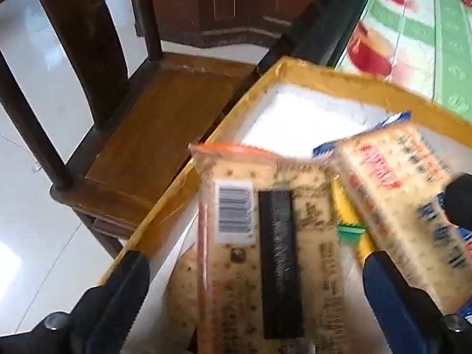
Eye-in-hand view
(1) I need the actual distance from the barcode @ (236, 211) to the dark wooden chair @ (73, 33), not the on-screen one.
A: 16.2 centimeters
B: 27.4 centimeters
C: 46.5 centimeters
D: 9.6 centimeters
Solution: C
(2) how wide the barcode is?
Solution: 1.4 centimeters
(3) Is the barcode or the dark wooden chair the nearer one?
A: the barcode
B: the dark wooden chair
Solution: A
